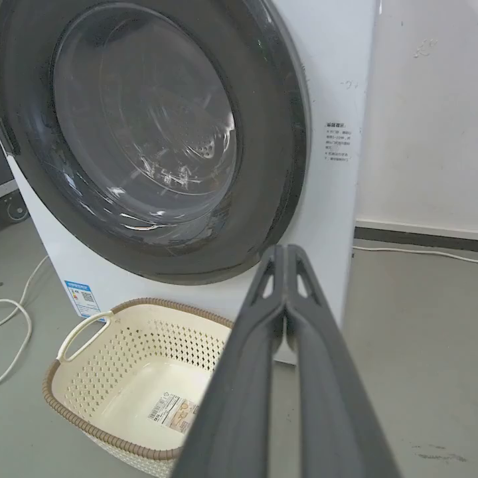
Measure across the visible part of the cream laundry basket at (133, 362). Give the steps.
Real size ≈ 26.2 cm
Endpoints: (99, 446), (160, 300)
Size in the image = sqrt((160 - 99)^2 + (446 - 300)^2) = 158 px
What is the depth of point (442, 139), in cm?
85.2
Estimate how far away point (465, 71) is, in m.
0.763
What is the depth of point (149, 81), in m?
0.450
